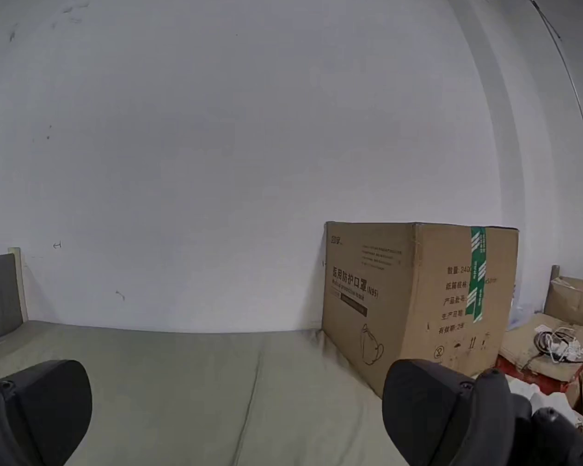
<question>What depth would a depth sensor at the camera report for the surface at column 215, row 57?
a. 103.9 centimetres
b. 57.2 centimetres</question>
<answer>a</answer>
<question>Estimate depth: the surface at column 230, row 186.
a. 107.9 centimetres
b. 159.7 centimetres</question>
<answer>a</answer>
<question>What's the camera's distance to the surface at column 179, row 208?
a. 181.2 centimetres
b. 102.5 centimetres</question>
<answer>b</answer>
